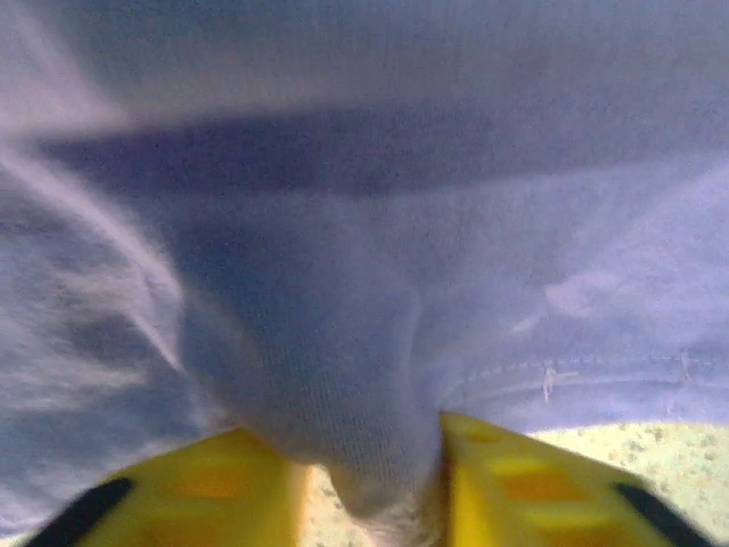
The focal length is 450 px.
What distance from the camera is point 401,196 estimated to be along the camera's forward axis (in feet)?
0.25

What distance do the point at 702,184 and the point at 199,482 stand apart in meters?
0.11

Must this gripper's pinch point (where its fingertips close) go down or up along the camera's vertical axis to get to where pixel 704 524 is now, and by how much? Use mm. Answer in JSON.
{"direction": "down", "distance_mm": 59}

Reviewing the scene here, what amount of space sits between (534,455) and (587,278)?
0.134 ft

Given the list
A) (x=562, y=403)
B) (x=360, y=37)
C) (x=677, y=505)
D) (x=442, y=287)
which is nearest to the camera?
(x=360, y=37)

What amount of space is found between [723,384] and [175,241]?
13.3 cm

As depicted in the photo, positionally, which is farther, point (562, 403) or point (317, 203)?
point (562, 403)

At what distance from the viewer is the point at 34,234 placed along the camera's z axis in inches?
2.58

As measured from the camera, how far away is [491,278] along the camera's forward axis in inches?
3.36

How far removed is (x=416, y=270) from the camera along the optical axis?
0.264 feet

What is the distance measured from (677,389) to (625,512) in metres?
0.07

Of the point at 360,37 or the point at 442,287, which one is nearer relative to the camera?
the point at 360,37

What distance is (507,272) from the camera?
8.6 cm

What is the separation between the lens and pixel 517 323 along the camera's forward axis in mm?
92

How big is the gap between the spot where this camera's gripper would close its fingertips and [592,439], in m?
0.07

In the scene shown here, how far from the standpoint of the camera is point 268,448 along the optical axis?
0.07 metres

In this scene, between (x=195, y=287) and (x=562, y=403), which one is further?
(x=562, y=403)

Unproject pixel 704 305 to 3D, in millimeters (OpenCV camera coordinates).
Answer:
(80, 8, 104)

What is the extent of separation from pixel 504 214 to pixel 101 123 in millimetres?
66

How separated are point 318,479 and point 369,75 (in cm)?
8.6

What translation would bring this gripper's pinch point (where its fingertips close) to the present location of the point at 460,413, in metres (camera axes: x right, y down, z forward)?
(0.020, -0.003, 0.005)

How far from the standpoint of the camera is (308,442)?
0.07 metres

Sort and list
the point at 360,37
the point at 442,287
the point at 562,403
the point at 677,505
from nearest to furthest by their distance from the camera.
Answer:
the point at 360,37, the point at 442,287, the point at 562,403, the point at 677,505

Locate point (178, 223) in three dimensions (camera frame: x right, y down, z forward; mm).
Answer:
(-29, -8, 68)

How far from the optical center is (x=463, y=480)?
6.6 centimetres

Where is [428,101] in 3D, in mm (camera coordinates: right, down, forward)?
(10, -27, 69)

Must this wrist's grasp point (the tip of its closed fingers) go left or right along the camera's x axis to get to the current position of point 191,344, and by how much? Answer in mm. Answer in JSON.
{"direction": "left", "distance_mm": 30}
